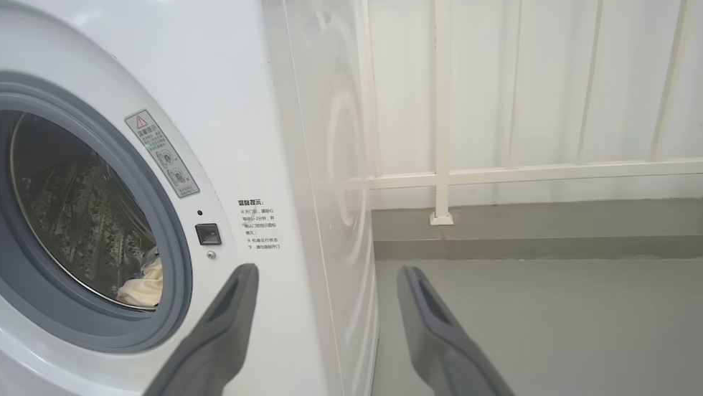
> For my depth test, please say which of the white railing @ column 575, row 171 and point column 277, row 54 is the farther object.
The white railing @ column 575, row 171.
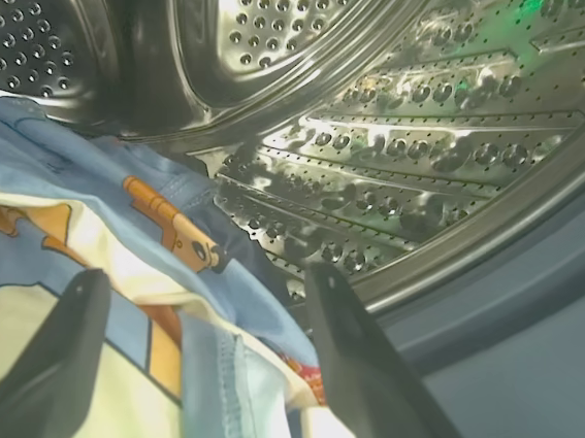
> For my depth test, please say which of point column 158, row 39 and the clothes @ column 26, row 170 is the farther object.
Point column 158, row 39.
